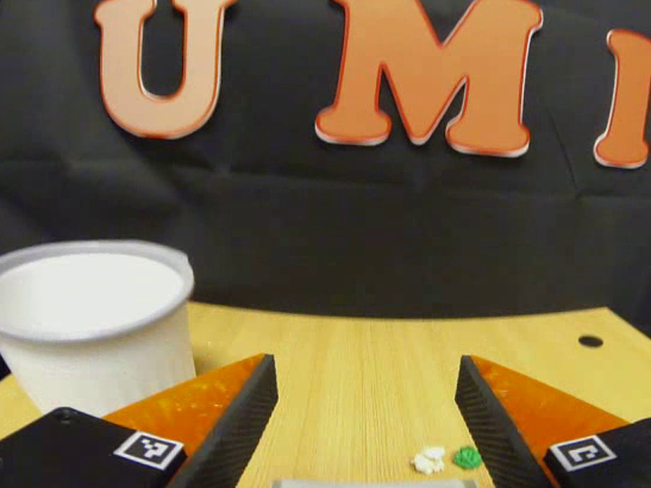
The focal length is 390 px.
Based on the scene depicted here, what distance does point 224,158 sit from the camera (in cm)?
30.4

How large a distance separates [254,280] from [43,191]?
0.261 metres

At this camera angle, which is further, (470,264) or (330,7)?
(470,264)

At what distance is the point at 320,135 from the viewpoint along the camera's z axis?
0.945ft

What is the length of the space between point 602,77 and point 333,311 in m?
0.369

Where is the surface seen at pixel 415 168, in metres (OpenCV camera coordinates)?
(0.074, -0.070, 0.300)

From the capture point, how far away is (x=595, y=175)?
11.57 inches

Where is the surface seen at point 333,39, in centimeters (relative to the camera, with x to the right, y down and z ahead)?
(0.3, -17.8, 25.5)

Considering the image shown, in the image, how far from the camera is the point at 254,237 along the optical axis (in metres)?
0.337

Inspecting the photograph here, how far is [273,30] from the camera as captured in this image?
10.03 inches

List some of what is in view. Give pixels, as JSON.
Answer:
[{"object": "worktop", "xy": [342, 358]}]

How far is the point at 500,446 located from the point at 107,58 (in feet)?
1.303

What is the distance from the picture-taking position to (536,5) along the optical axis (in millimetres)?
228

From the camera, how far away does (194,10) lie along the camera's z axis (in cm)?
24.7

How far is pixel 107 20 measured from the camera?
0.825 feet

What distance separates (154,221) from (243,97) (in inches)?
6.19
